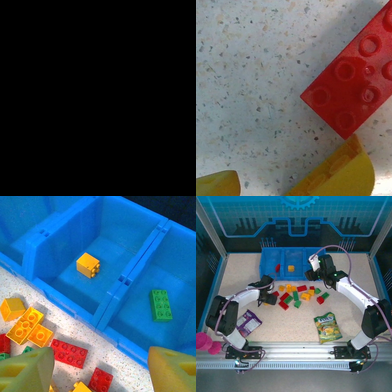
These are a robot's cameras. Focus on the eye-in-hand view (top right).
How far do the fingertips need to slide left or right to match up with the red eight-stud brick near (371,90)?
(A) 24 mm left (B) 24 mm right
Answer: (B)
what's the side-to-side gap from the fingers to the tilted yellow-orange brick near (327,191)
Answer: 4 mm right.
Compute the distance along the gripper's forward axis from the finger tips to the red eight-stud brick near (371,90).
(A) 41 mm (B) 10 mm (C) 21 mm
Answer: (C)
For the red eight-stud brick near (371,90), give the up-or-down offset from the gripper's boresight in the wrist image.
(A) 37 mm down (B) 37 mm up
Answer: (B)
